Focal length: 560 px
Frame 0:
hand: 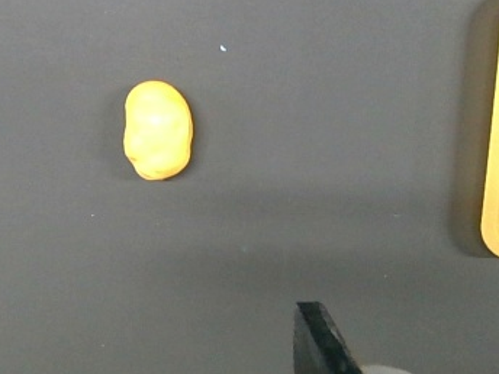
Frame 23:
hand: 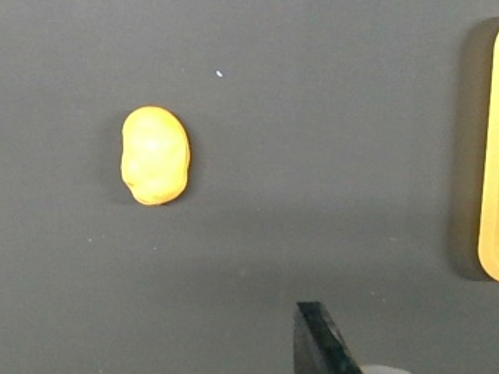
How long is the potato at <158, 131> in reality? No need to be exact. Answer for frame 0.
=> 0.09 m
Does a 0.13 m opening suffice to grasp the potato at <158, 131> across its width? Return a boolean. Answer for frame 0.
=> true
